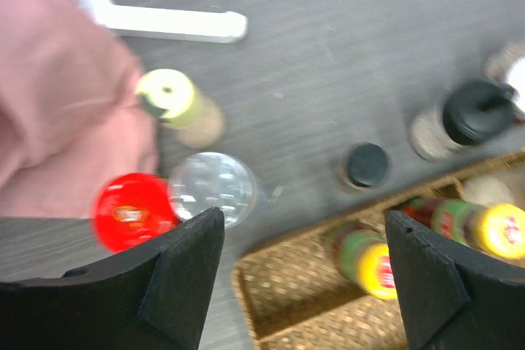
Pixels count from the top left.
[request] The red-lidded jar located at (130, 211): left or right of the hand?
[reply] left
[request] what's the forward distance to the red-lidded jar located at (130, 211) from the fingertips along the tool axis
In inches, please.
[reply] 2.0
